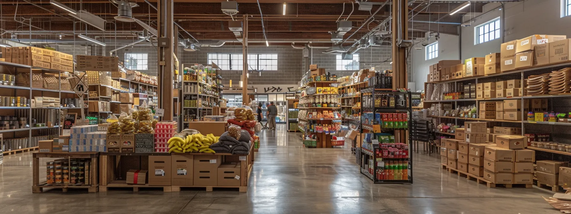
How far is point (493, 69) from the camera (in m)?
6.789
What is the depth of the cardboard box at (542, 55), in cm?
546.1
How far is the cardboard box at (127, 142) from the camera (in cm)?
485.2
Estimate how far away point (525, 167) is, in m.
5.230
